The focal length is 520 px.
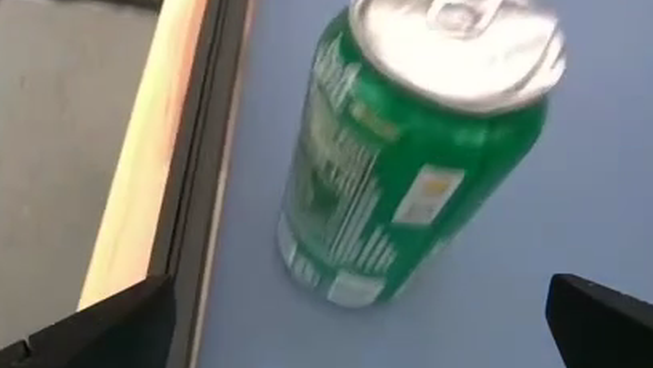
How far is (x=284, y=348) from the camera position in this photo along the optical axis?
210 mm

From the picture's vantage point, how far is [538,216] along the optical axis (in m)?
0.27

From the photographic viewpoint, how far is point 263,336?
0.21 m

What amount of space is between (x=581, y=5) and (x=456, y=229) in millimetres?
237

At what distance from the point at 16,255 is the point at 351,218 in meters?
1.07

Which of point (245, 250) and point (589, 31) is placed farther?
point (589, 31)

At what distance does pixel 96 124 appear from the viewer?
1196 mm

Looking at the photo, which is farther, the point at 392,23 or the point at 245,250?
the point at 245,250

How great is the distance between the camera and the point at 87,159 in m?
1.15

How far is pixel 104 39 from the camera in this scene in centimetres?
132.5

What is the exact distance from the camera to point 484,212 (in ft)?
0.87

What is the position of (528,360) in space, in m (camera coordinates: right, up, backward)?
(0.090, -0.079, -0.227)

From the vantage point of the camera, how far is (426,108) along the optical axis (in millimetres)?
139

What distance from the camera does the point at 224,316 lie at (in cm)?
21.2

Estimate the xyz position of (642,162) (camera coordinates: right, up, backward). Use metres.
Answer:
(0.180, 0.012, -0.297)

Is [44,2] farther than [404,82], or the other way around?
[44,2]

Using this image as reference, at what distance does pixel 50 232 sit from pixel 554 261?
1055 millimetres

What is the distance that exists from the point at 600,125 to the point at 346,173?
0.21 m

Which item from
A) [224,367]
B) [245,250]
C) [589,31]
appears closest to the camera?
[224,367]

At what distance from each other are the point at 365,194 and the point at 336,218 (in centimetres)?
1.9

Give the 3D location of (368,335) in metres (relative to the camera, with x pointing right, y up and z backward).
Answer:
(0.018, -0.065, -0.219)

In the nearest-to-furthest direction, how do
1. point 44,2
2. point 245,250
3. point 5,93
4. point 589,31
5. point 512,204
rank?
point 245,250
point 512,204
point 589,31
point 5,93
point 44,2
